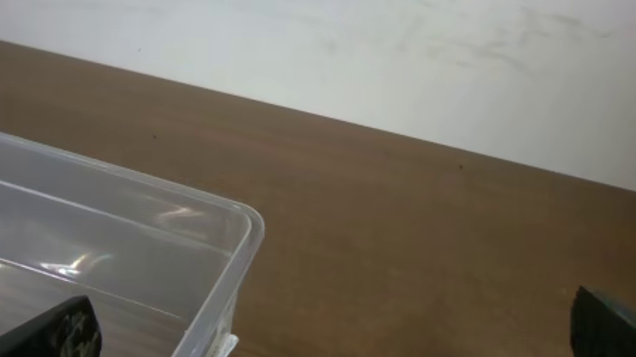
> how far till the fingertips are even with the container @ (16, 225)
18 cm or so.
> What's the horizontal offset of the container @ (16, 225) from the tool tip in this view?
Around 20 cm left.
